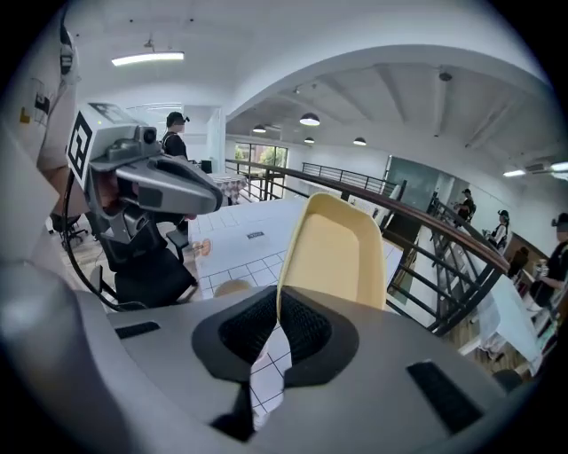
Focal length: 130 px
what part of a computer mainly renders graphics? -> the gpu
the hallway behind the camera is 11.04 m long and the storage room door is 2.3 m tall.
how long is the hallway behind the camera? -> the hallway is 11.04 m long.
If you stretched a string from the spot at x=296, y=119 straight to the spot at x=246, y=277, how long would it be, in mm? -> 7317 mm
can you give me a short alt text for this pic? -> a fisheye view from a gripper in a bright upstairs workspace, with a pale yellow tray in front and people in dark caps in the background.
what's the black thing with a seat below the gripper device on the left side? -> an office chair
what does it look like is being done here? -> a gripper seems to be picking up or moving a pale yellow tray at a table.
